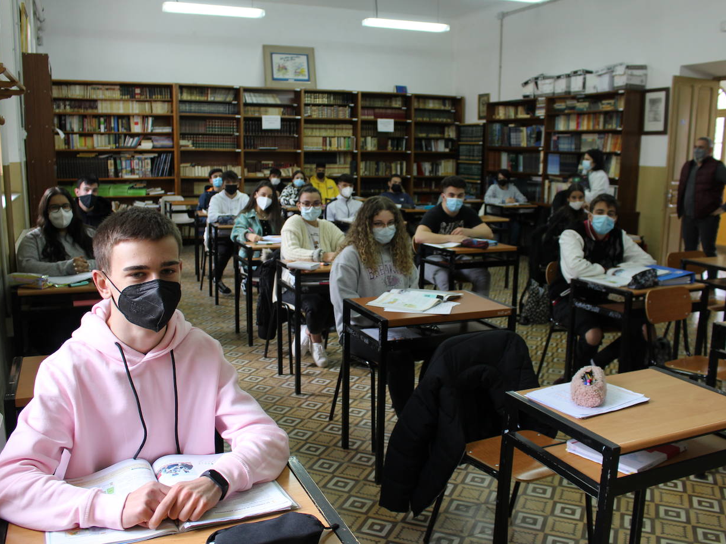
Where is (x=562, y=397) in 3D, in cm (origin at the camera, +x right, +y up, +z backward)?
(59, -37, -186)

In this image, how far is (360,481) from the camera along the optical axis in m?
2.84

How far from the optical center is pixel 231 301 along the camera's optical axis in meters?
6.37

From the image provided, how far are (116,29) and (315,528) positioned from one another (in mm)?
10195

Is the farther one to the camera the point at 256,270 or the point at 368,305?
the point at 256,270

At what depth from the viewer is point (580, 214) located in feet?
17.4

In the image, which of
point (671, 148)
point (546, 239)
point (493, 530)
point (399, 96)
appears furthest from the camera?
point (399, 96)

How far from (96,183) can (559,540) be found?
15.6ft

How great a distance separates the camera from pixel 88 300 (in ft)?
10.7

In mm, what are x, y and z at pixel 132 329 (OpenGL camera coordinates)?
(-507, -126, -1383)

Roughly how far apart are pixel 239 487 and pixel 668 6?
8.44 metres

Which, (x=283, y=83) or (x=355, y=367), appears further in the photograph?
(x=283, y=83)

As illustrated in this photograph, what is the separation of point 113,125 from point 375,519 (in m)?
8.75

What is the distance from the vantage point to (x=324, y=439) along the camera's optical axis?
3266 mm

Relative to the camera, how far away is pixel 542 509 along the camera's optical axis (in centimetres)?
259

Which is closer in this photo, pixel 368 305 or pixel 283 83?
pixel 368 305

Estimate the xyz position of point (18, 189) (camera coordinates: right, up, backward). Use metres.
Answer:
(-2.90, 0.70, -5.30)

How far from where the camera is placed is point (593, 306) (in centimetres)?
367

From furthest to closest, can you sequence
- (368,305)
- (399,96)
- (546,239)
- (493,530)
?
(399,96) > (546,239) > (368,305) > (493,530)

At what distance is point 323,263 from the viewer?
3.98 metres

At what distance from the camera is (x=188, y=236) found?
34.2 ft

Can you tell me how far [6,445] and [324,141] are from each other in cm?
998

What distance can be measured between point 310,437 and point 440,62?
9903 mm
